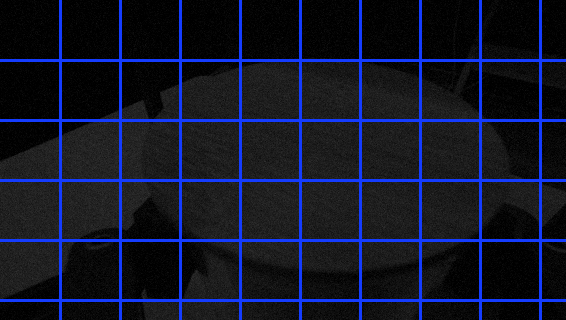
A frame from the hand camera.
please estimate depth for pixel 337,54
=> Around 5 feet.
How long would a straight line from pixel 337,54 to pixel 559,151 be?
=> Around 4 feet.
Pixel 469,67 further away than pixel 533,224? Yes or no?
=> Yes.
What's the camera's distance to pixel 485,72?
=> Around 6 feet.
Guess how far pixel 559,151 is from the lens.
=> Around 5 feet.
